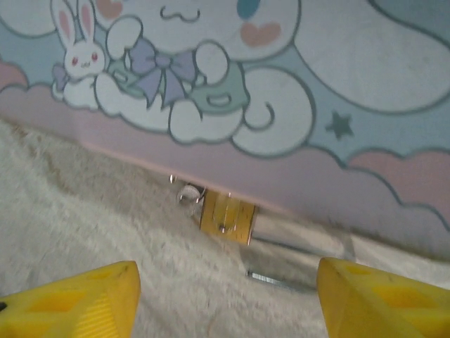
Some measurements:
1. Along the image's horizontal axis, which side of the jaws does the key at (x=271, y=280) fall on?
Right
2. From the padlock at (x=226, y=218), is the key at (x=271, y=280) down or up in the frame?
Down
